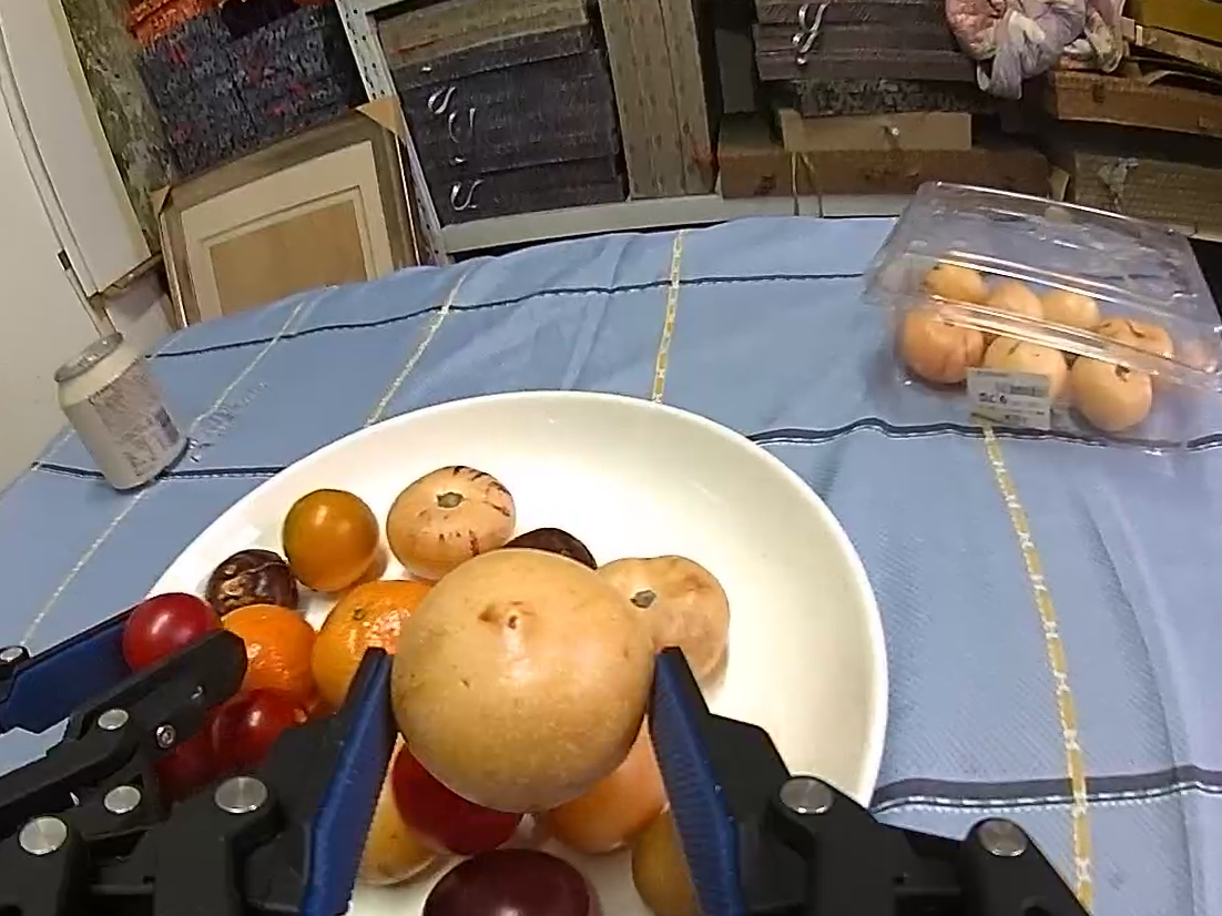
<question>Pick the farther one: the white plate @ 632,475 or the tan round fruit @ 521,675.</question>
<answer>I think the white plate.</answer>
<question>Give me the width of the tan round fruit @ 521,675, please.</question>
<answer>It measures about 4.2 centimeters.</answer>
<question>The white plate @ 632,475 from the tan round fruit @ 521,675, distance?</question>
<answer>16.3 centimeters or so.</answer>
